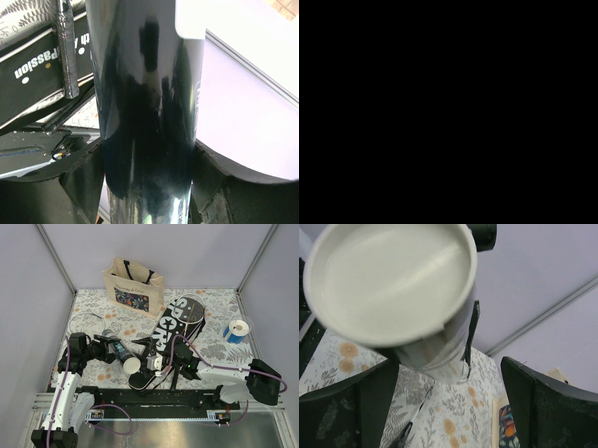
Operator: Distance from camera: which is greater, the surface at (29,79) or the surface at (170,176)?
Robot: The surface at (29,79) is further.
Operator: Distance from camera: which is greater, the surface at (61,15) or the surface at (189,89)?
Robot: The surface at (61,15) is further.
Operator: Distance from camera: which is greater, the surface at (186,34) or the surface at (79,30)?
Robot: The surface at (79,30) is further.
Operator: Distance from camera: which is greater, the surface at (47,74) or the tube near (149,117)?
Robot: The surface at (47,74) is further.
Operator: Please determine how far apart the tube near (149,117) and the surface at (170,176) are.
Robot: Just about 3.8 cm.
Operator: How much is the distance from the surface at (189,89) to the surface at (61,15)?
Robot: My estimate is 20.1 cm.
